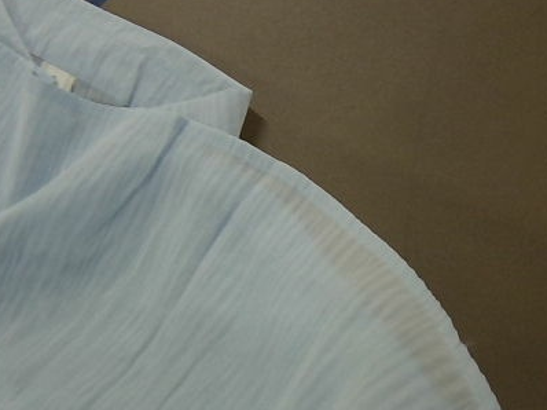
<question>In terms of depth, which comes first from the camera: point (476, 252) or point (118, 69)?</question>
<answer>point (476, 252)</answer>
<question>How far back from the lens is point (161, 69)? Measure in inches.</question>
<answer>approx. 12.9 in</answer>
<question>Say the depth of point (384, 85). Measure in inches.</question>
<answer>approx. 11.9 in</answer>
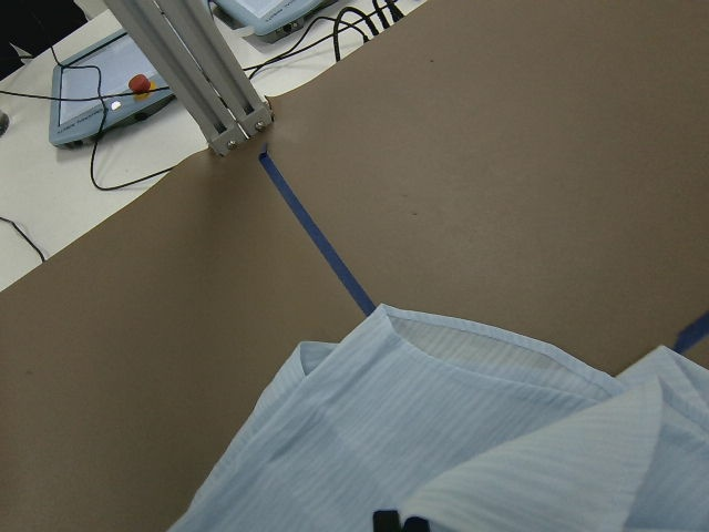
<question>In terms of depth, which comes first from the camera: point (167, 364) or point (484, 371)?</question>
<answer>point (484, 371)</answer>
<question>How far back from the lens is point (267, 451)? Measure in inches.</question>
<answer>approx. 13.4 in</answer>
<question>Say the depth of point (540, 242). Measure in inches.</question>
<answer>approx. 14.2 in</answer>
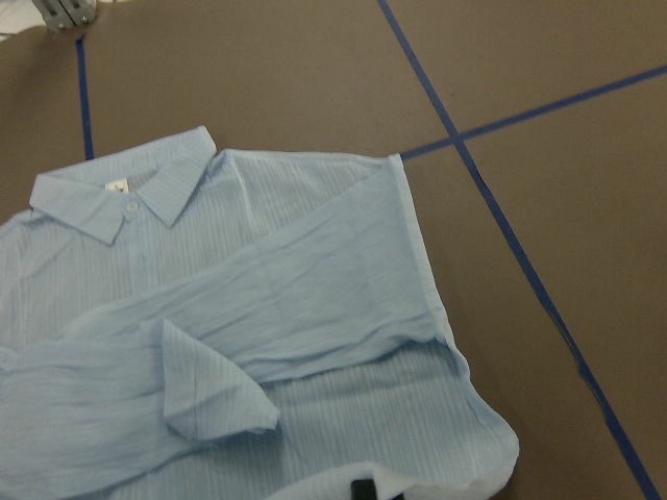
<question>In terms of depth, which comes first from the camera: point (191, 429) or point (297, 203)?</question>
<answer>point (191, 429)</answer>
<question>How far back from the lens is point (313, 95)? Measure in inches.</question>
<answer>approx. 22.2 in</answer>
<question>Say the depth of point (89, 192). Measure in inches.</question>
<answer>approx. 21.0 in</answer>
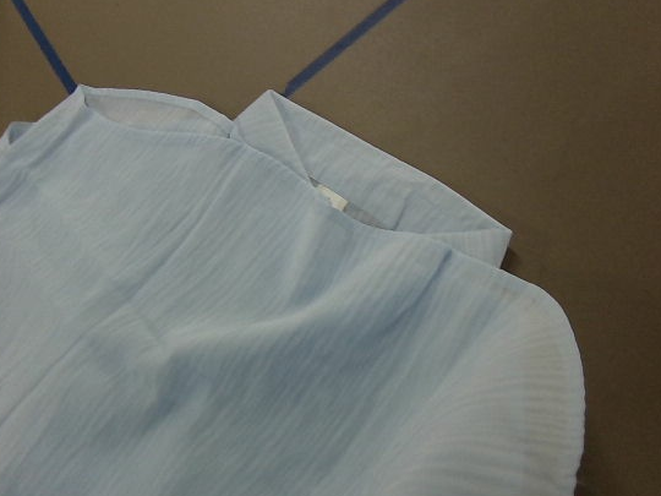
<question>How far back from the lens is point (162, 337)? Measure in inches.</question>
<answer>approx. 14.9 in</answer>
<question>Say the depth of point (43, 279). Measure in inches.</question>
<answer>approx. 16.5 in</answer>
